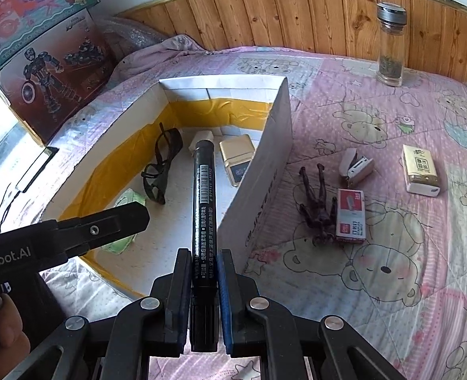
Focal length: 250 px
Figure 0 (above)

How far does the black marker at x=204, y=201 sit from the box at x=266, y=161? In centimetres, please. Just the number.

13.1

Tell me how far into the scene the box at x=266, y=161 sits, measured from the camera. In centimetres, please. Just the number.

25.5

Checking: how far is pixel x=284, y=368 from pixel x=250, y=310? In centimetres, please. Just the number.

2.8

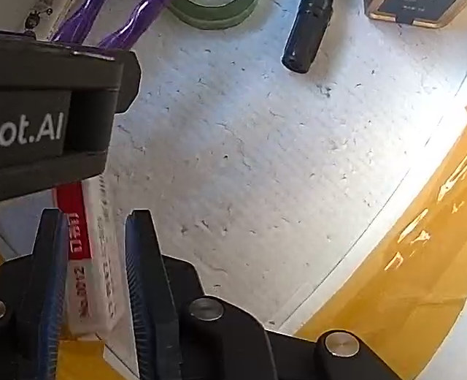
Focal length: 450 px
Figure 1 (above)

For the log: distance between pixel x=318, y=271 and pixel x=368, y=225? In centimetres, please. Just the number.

3.0

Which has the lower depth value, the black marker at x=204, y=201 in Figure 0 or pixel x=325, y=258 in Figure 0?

black marker at x=204, y=201 in Figure 0

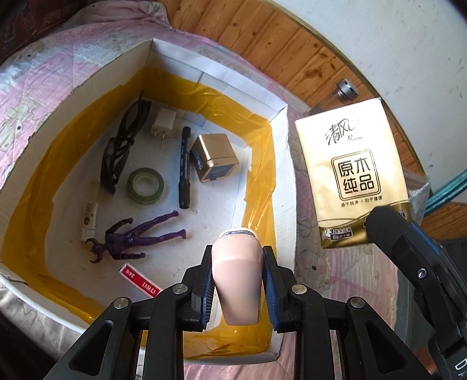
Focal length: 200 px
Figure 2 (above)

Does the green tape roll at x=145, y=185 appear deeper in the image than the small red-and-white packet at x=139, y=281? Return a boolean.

True

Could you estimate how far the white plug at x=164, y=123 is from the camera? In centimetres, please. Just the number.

26.8

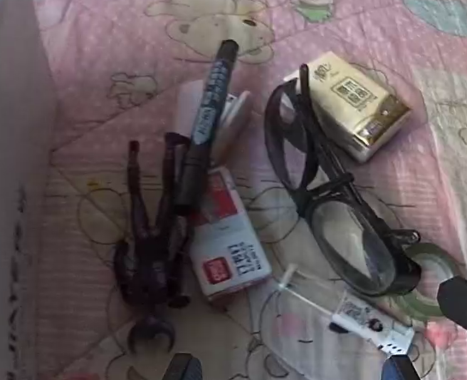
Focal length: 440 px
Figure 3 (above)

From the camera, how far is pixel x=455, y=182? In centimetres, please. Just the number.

28.0

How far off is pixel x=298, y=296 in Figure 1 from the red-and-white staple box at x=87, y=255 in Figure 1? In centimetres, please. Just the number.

9.3

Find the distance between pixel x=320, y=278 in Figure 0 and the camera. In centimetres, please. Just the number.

25.0

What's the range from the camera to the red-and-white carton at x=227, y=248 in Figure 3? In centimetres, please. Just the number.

22.9

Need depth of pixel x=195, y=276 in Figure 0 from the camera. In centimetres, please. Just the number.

11.4

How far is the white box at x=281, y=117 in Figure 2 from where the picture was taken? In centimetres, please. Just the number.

27.1

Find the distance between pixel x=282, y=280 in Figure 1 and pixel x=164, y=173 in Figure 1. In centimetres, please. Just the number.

7.0

